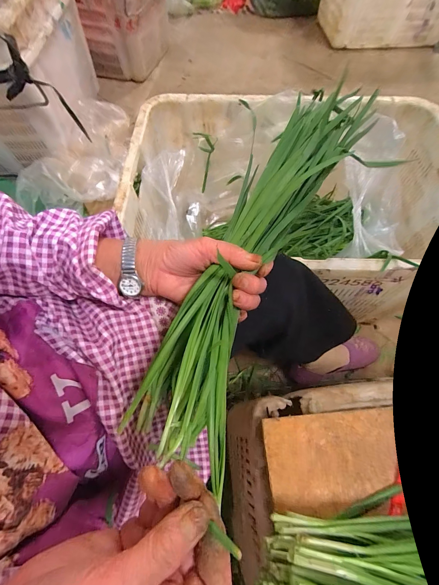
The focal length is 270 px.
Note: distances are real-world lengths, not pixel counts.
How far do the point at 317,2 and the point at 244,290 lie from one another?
1608mm

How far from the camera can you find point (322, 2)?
1122 mm

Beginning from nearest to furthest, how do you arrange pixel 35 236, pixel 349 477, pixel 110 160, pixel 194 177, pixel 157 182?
pixel 35 236 → pixel 349 477 → pixel 157 182 → pixel 194 177 → pixel 110 160

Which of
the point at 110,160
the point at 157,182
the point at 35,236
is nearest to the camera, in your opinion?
the point at 35,236

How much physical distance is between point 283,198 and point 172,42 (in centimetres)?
145.6

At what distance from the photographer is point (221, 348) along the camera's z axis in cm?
22.8

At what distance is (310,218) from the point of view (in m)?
0.678

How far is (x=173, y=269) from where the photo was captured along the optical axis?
0.268 meters

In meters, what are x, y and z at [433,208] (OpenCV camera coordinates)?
(0.462, -0.181, 0.580)

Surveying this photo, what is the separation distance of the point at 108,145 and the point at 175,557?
1.113 meters

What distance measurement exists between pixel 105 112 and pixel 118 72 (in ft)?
1.345

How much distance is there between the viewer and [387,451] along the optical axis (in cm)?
28.7

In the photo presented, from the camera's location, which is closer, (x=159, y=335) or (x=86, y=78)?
(x=159, y=335)

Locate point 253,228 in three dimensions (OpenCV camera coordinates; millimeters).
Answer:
(34, -64, 266)

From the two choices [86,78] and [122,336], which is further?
[86,78]

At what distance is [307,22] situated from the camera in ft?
4.091

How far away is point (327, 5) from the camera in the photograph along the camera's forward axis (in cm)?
112.2

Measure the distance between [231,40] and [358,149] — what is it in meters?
1.242

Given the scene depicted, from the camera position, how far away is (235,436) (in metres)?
0.430

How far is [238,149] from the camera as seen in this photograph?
64.8 centimetres

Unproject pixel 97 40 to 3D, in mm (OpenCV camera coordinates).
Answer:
(-493, -1019, 1086)

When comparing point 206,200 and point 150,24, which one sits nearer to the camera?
point 206,200

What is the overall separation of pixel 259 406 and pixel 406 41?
1.727m
